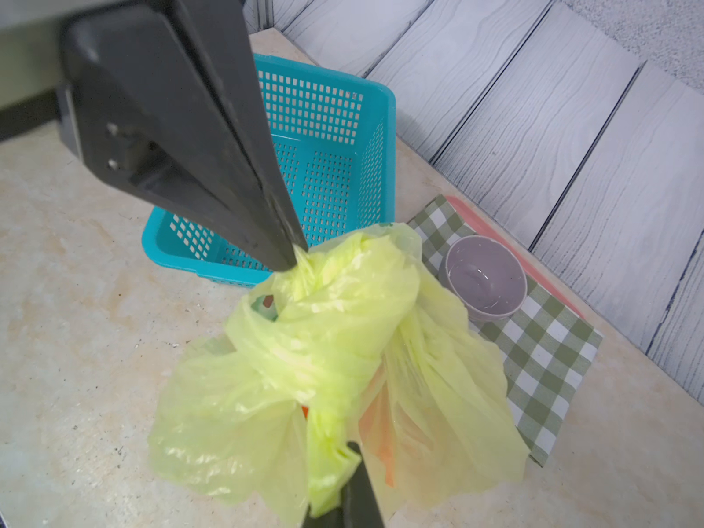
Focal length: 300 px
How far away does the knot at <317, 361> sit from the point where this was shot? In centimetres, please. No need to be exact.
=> 8 cm.
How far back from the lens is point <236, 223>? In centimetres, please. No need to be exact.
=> 11 cm.
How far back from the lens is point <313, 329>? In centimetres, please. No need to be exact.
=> 8 cm.
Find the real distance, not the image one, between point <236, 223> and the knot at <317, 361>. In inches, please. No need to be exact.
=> 2 in.
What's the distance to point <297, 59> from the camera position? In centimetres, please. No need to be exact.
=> 63 cm.
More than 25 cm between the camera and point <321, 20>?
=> Yes.
